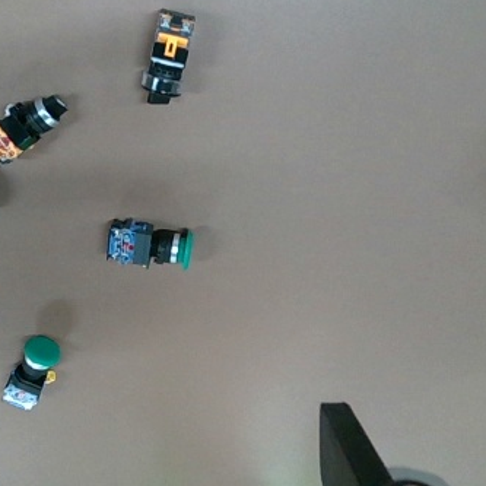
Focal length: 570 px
Q: How much reach is still needed along the approach axis to get level with the green buttons located at (146,245)?
a: 17.0 centimeters b: 3.8 centimeters c: 36.1 centimeters d: 8.0 centimeters
A: c
Q: Left of the end effector or right of it, where's the green buttons located at (146,245)?
a: right b: left
A: b
